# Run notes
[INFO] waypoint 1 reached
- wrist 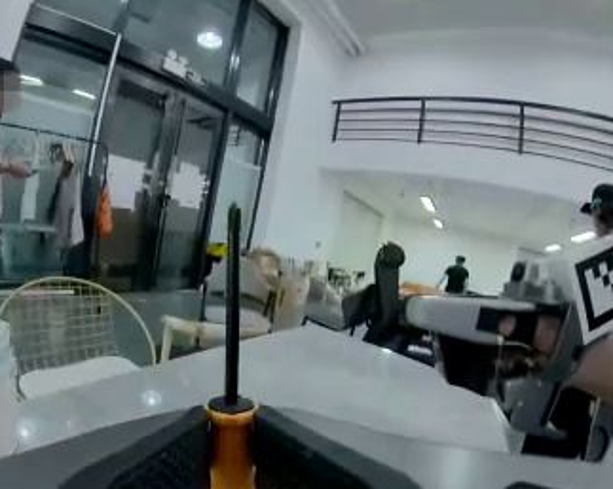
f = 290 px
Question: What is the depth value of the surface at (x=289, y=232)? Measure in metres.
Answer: Looks like 4.76 meters.

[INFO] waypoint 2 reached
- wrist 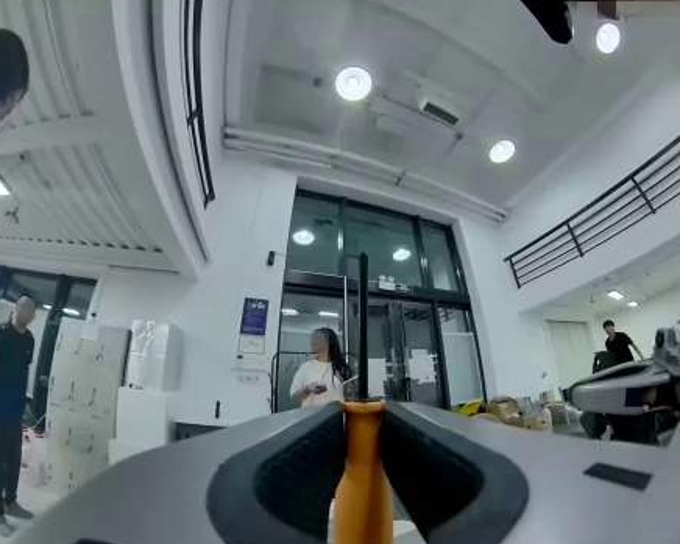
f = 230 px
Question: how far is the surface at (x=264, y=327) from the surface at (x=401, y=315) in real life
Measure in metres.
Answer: 2.10 meters

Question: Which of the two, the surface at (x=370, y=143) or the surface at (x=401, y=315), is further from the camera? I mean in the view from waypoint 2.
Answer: The surface at (x=370, y=143) is further.

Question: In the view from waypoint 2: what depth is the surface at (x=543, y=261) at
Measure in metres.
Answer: Somewhere near 3.74 meters.

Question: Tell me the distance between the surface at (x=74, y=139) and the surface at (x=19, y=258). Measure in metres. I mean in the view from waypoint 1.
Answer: Somewhere around 1.21 meters.

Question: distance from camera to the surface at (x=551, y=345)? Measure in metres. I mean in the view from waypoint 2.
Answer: Approximately 3.97 meters.

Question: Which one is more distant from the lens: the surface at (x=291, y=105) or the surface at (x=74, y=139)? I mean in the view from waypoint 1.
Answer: That's the surface at (x=291, y=105).

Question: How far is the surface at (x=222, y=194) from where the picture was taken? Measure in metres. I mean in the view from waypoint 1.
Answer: 3.81 meters, roughly.

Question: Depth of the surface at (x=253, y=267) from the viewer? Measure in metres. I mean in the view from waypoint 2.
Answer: Close to 2.97 meters.

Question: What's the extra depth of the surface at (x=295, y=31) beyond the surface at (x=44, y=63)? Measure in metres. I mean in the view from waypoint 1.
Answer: That's about 2.55 meters.

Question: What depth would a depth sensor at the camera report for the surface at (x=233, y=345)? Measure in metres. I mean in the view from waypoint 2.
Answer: 2.46 meters.

